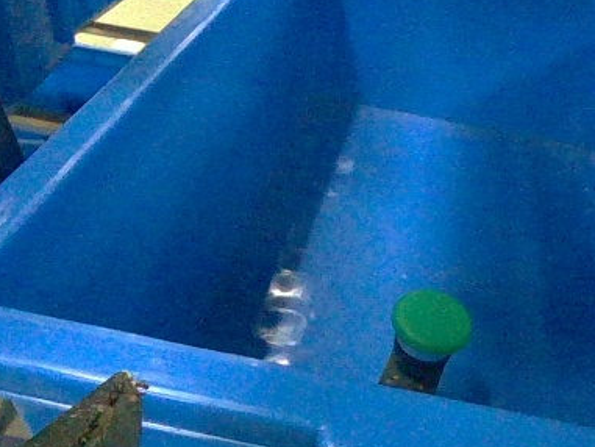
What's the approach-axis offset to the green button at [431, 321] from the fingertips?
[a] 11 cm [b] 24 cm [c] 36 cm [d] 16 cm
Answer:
[d] 16 cm
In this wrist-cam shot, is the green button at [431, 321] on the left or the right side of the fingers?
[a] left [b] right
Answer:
[b] right
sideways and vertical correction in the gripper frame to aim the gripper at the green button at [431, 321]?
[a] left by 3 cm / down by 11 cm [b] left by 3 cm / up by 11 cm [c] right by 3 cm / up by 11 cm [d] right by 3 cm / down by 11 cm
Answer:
[d] right by 3 cm / down by 11 cm
